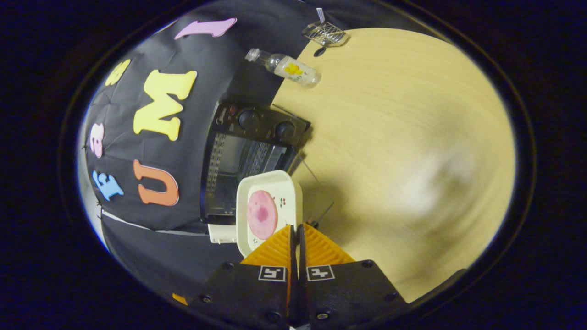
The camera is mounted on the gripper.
point [289, 208] depth (from camera) - 160 mm
line length point [266, 257] to point [270, 243] - 20 mm
distance from camera to point [289, 164] - 314 mm
measured distance point [362, 189] to point [289, 164] - 168 mm
point [362, 189] camera range - 195 mm
